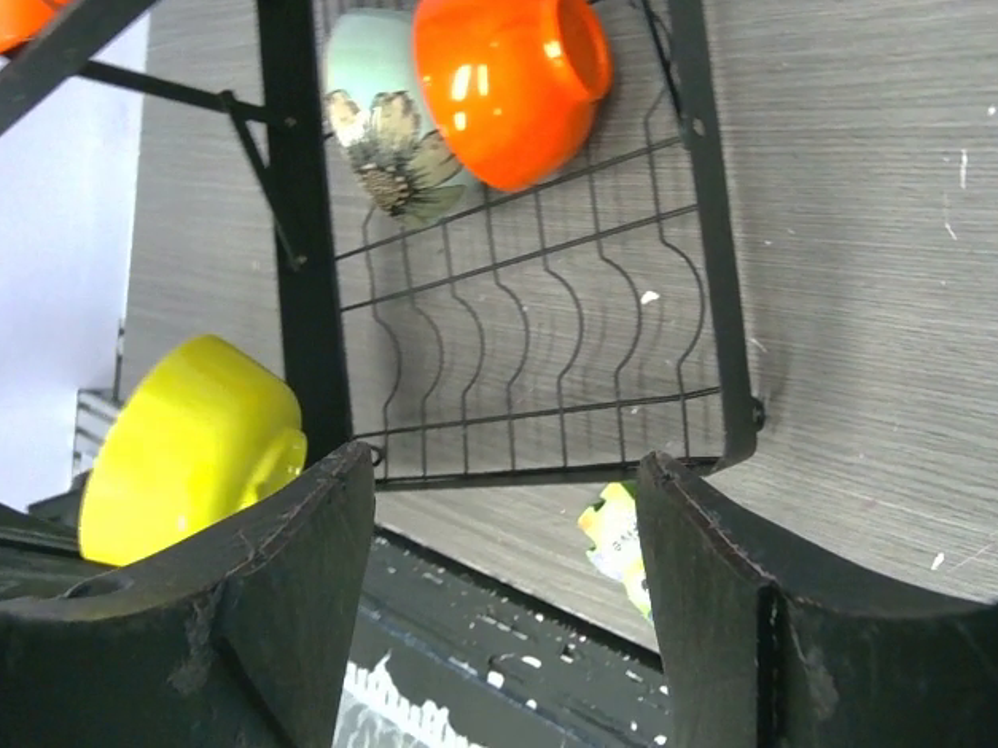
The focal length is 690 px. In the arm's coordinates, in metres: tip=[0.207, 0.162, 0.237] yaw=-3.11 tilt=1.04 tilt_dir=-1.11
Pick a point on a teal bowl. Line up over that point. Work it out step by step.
Teal bowl: pixel (414, 179)
Where the gripper would land: (761, 425)
Error right in the image ≈ -0.157 m
Error up in the image ≈ 0.125 m
Image right, in the arm's axes = (cos(yaw), sin(yaw)) = (cos(-3.11), sin(-3.11)) = (-1.000, -0.032)
Image up, in the arm's axes = (-sin(yaw), cos(yaw)) = (0.032, -1.000)
Move = error right · image right + error up · image up = -0.157 · (-1.000, -0.032) + 0.125 · (0.032, -1.000) = (0.161, -0.120) m
New position = tip + move = (0.207, 0.162) + (0.161, -0.120) = (0.368, 0.042) m
Distance to move = √(0.161² + (-0.120)²) = 0.201 m
Lined up before moving (within 0.02 m)? 0.201 ≥ 0.02, so no
